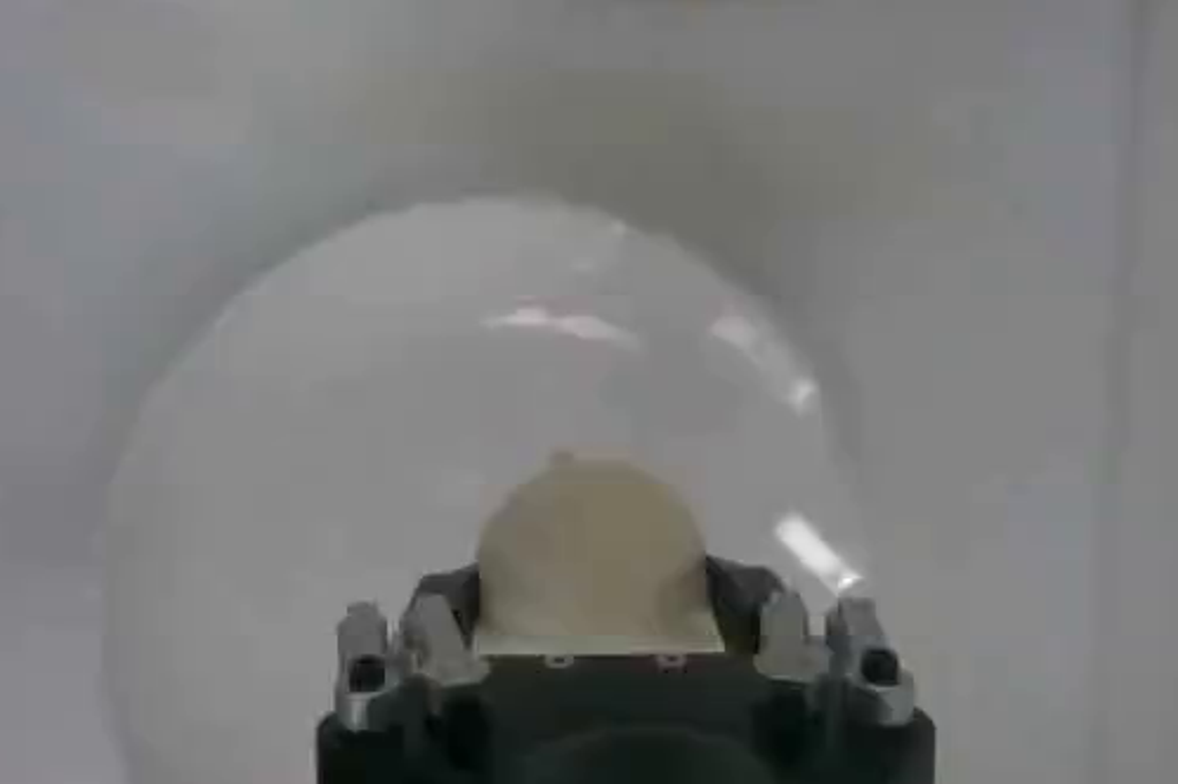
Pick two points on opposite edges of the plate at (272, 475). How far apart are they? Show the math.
Physical span: about 28.6 cm
Edges: (110, 617), (777, 335)
Span in the image = sqrt((777 - 110)^2 + (617 - 335)^2) = 724 px
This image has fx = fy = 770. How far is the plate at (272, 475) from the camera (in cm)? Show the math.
Distance from the camera = focal length * physical span / span in the image = 770 * 28.6 / 724 = 30.4 cm
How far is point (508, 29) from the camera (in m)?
0.33
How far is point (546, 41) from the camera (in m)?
0.33
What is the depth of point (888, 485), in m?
0.37
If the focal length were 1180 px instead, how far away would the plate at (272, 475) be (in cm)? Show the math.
Distance from the camera = focal length * physical span / span in the image = 1180 * 28.6 / 724 = 46.6 cm
